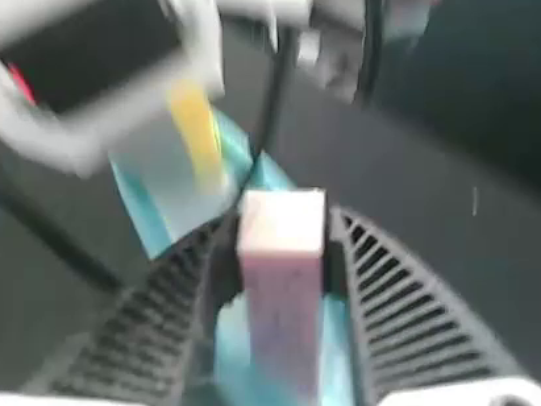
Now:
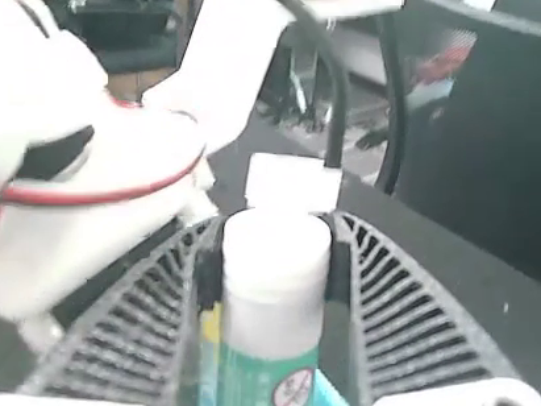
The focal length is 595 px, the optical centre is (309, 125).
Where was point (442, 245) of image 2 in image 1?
[415, 161]
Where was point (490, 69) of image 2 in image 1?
out of view
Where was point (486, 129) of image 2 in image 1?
[462, 59]
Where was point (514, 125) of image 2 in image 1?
[490, 55]
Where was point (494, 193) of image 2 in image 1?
[465, 123]
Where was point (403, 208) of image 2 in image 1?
[377, 126]
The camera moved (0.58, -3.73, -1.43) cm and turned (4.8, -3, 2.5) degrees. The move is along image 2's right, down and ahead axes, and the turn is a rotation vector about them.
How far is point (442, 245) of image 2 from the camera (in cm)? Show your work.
Same point in image 1: (415, 161)
Lens distortion: small
With the camera's turn undone = (415, 161) rotated by (-4.8, 3, -2.5) degrees = (451, 207)
Disparity in y = 207 − 245 = -38 px
Pixels from centre = 207 − 125 = 82 px
Depth = (focal length × move down − pixels from centre × move ahead) ÷ disparity = (595 × (-3.73) − 82 × (-1.43)) ÷ (-38) = (-2219.35 − (-117.26)) ÷ (-38) = -2102.09 ÷ (-38) = 55.3 cm
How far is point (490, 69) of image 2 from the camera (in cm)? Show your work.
Same point in image 1: out of view, so can't triangulate
Depth ≈ 76.9 cm
